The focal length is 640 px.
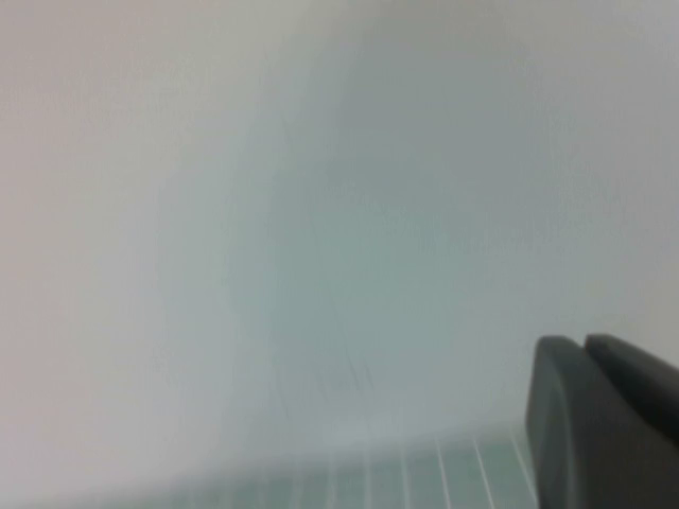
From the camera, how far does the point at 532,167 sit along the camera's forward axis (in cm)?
42.1

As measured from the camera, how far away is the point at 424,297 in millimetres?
474

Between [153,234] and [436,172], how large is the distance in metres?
0.208

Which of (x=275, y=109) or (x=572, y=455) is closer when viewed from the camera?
(x=572, y=455)

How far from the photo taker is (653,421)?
0.089 meters

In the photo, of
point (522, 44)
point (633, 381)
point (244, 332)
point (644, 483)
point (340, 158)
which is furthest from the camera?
point (244, 332)

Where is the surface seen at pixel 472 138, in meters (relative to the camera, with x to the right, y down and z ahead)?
(0.087, -0.084, 0.415)

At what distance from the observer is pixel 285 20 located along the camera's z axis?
0.390 metres

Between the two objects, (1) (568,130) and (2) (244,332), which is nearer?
(1) (568,130)

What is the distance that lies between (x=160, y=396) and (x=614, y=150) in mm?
393

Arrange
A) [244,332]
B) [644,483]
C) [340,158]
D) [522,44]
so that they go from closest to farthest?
1. [644,483]
2. [522,44]
3. [340,158]
4. [244,332]

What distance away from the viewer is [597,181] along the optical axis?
0.422 metres

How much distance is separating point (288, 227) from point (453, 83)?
0.148 meters

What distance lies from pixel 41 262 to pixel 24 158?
0.082 meters

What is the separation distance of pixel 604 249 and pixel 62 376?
436 millimetres

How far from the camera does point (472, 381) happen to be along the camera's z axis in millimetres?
506

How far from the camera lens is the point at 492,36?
385 mm

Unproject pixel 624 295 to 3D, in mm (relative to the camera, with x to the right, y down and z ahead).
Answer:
(204, 19, 461)

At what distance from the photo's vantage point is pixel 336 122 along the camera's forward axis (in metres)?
0.418

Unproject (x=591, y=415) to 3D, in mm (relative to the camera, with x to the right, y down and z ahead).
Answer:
(35, 20, 90)

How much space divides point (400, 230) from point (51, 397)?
333mm

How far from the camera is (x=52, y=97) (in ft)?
1.407
